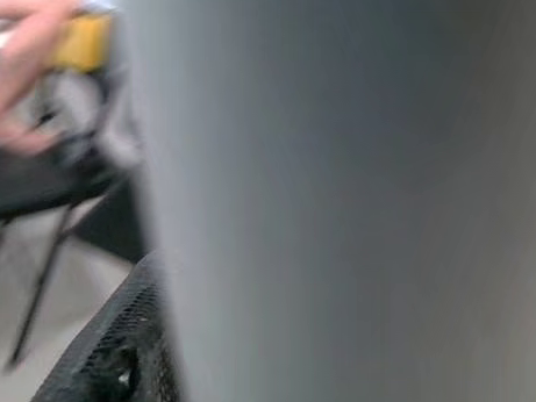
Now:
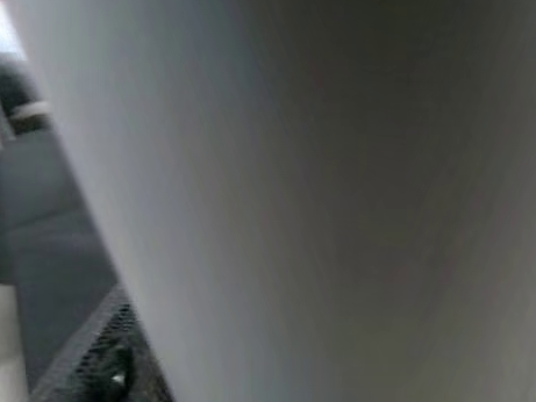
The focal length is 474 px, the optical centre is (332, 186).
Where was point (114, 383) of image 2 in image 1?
on the gripper
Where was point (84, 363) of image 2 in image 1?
on the gripper
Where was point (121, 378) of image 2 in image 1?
on the gripper
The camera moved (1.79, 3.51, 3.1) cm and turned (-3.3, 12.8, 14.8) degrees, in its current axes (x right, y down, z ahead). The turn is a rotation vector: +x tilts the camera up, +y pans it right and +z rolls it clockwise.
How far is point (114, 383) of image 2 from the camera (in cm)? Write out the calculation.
In image 1: it moves with the camera, so can't triangulate
Depth by eye ≈ 6.0 cm
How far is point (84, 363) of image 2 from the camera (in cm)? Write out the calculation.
In image 1: it moves with the camera, so can't triangulate
Depth by eye ≈ 6.1 cm
